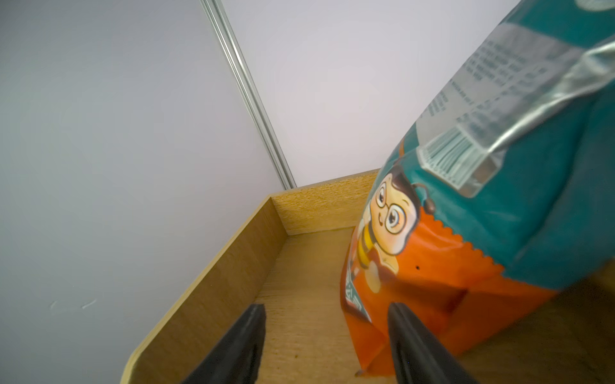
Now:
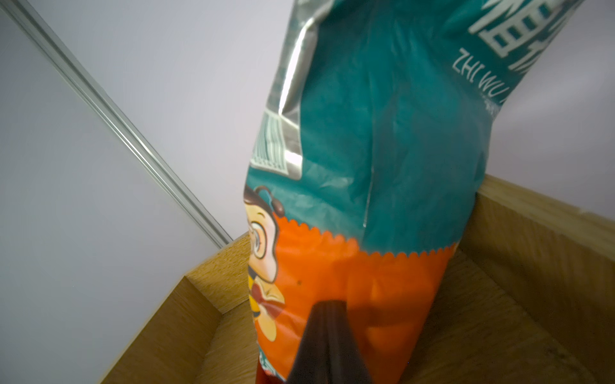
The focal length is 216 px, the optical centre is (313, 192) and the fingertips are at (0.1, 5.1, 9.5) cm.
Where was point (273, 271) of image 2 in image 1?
[399, 248]
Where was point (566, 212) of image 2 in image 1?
out of view
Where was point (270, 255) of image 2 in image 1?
[403, 236]
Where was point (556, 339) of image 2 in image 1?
[591, 357]
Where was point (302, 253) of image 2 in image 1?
[435, 247]
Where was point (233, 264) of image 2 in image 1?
[309, 201]
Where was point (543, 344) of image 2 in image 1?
[578, 356]
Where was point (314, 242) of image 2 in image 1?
[452, 245]
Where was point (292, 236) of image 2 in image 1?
[430, 231]
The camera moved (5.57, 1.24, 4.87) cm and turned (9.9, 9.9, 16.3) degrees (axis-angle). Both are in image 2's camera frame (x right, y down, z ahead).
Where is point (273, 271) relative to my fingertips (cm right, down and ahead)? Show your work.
Match in image 1: (399, 248)
Lens distortion: small
Corrected for the turn = (399, 248) rotated by (-9.9, -9.9, -16.3) degrees = (379, 263)
Disparity in x = 379 - 273 = 106 px
Pixels from centre = 379 - 313 = 66 px
Depth = (focal length * move right - pixels from centre * move ahead) / disparity = (216 * 5.57 - 66 * 4.87) / 106 = (1203.12 - 321.42) / 106 = 881.7 / 106 = 8.3 cm
Right of the camera: about -1.5 cm
Down from the camera: about 2.8 cm
Offset = (right, down, depth) - fingertips = (-1.5, 2.8, 8.3) - (0.1, 5.1, 9.5) = (-1.6, -2.3, -1.2) cm
Is that point where the fingertips would close? no
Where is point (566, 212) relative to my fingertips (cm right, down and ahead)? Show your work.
Match in image 1: out of view, so can't triangulate
Depth: about 8.8 cm
Right of the camera = (x - centre x) * depth / focal length = (566 - 313) * 8.8 / 216 = 10.3 cm
Down from the camera = (y - centre y) * depth / focal length = (212 - 192) * 8.8 / 216 = 0.8 cm
Offset = (right, down, depth) - fingertips = (10.3, 0.8, 8.8) - (0.1, 5.1, 9.5) = (10.2, -4.3, -0.7) cm
Is that point where the fingertips would close? no
